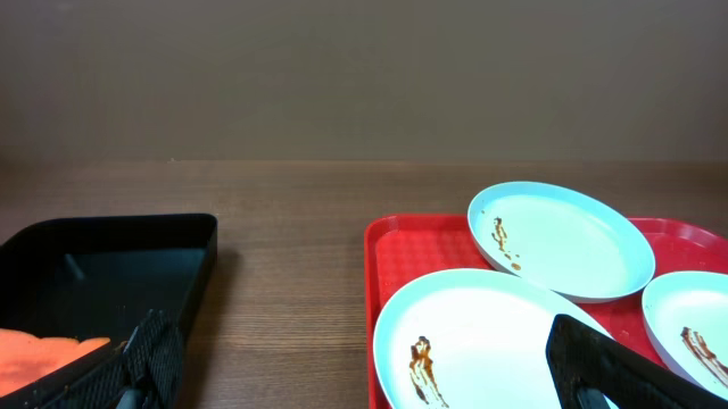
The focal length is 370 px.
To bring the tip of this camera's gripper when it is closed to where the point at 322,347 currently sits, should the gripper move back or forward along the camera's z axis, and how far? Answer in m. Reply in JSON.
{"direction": "forward", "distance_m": 0.200}

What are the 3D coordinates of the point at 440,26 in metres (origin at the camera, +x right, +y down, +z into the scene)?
(0.107, -0.253, 0.519)

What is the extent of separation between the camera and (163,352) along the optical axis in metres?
0.087

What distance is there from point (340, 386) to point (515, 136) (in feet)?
1.650

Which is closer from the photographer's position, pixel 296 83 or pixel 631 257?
pixel 631 257

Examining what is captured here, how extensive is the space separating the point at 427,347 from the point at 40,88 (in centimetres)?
64.7

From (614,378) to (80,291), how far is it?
0.415m

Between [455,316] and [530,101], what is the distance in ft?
1.361

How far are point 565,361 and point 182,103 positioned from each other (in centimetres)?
60.6

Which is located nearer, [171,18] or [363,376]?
[363,376]

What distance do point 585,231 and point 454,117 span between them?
10.38 inches

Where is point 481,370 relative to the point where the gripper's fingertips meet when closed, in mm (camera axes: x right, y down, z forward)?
(89, 91, 182)

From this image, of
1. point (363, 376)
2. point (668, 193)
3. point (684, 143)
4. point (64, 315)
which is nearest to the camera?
point (363, 376)

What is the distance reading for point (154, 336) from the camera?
3.31 inches

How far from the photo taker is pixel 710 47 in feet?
1.805

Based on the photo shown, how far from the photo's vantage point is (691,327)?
31.9 cm

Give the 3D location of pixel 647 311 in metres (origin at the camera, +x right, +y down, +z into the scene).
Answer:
(0.239, 0.090, 0.309)

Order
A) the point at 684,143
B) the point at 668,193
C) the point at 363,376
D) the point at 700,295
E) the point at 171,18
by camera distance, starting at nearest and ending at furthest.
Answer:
the point at 363,376, the point at 700,295, the point at 171,18, the point at 668,193, the point at 684,143

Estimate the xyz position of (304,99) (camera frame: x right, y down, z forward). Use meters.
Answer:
(-0.093, -0.163, 0.566)

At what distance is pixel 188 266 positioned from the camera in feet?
1.215

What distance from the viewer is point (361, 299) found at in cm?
34.3

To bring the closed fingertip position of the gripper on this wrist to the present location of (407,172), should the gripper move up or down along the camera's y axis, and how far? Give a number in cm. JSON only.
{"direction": "up", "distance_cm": 8.7}

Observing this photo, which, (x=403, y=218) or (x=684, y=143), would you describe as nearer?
(x=403, y=218)

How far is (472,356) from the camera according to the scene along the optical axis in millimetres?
288

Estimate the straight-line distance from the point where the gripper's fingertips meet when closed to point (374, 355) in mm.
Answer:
188

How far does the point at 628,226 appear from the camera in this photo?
0.397m

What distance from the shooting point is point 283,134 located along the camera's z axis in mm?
592
